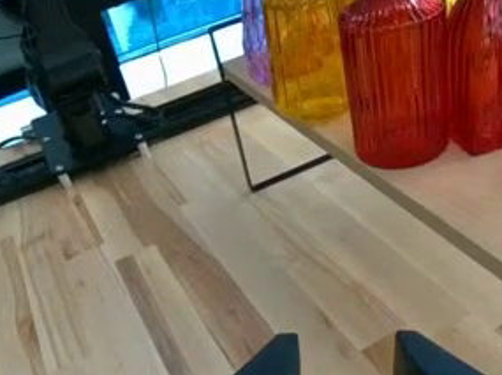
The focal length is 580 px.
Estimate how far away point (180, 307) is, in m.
0.512
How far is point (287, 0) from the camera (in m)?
0.374
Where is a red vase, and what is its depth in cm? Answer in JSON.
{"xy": [391, 25], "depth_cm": 29.9}
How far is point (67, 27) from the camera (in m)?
0.633
